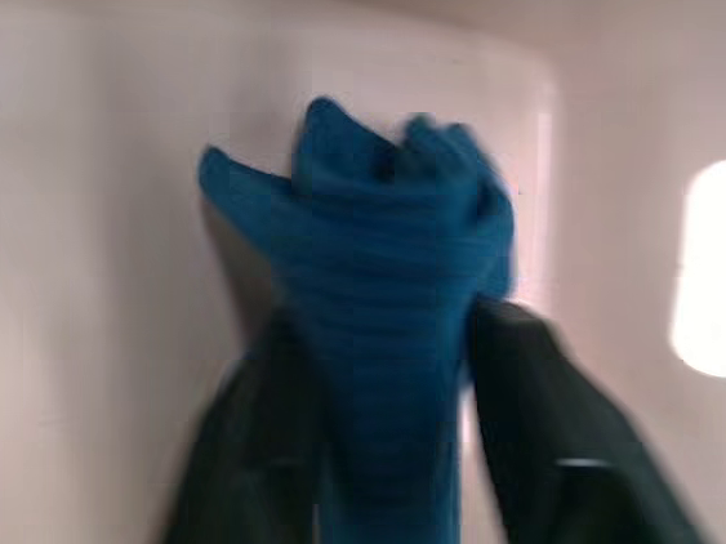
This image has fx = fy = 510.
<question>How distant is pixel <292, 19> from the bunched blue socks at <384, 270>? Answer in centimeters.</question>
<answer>I get 7.3 centimeters.</answer>
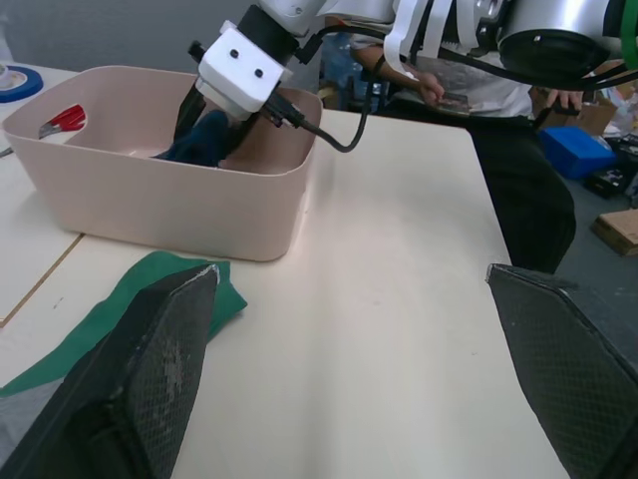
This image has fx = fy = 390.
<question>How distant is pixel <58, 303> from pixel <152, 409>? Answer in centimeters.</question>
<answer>I get 28.3 centimeters.</answer>
